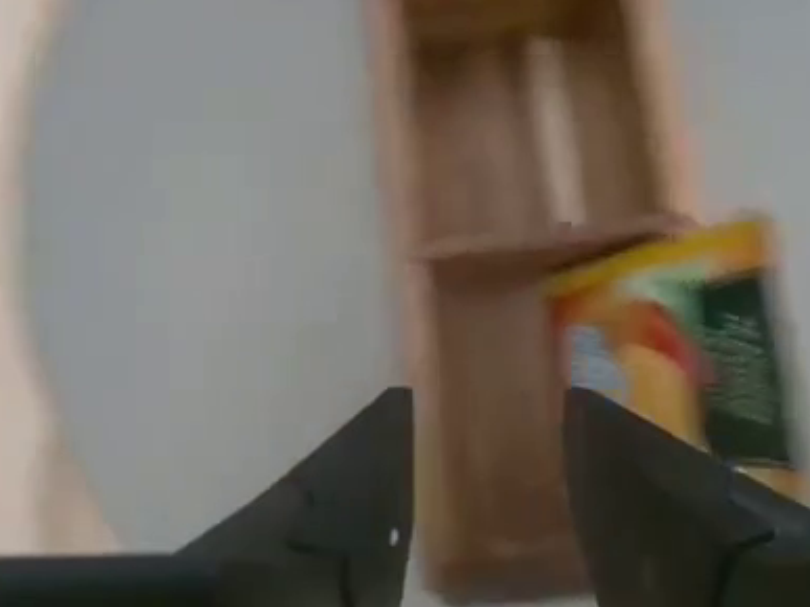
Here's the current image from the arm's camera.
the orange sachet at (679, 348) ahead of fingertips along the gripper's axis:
49 millimeters
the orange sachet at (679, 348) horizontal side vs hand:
Right
